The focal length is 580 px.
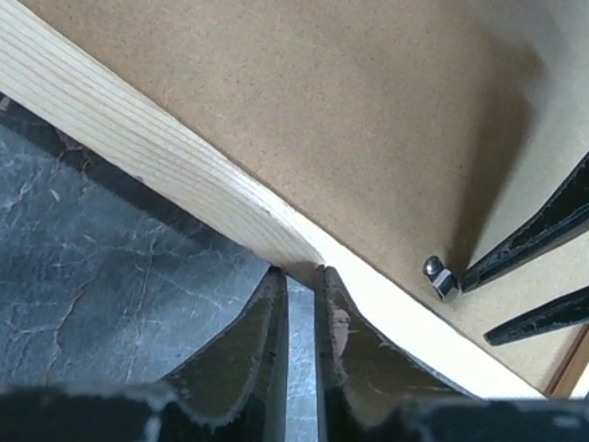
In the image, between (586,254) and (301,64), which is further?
(586,254)

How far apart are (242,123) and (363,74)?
3.7 centimetres

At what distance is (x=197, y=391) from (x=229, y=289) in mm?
86

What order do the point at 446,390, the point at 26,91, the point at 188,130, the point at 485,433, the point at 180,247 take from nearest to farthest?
the point at 485,433, the point at 446,390, the point at 26,91, the point at 188,130, the point at 180,247

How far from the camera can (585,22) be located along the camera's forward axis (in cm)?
19.7

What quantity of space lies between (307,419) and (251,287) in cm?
5.6

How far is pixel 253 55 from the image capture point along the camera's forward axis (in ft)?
0.433

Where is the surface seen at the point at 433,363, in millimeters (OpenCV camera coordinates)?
(46, 47, 191)

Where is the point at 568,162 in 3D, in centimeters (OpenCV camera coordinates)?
(10.4, -2.2, 21.5)

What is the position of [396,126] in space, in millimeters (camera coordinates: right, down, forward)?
(29, -27, 162)

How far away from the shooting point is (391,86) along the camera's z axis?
0.515 feet

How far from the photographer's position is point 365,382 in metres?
0.078

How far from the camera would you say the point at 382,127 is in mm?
160

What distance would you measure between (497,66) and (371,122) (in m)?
0.052

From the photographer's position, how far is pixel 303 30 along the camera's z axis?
137 mm

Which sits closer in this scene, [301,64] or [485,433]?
[485,433]

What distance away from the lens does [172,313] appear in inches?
6.00

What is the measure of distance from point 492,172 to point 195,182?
0.367 feet

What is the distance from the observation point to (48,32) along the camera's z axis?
0.102 meters

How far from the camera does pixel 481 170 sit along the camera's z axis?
0.621ft

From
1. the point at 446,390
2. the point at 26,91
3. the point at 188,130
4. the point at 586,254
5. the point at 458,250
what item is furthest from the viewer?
the point at 586,254

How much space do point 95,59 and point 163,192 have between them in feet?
0.096

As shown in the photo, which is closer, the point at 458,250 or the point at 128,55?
the point at 128,55
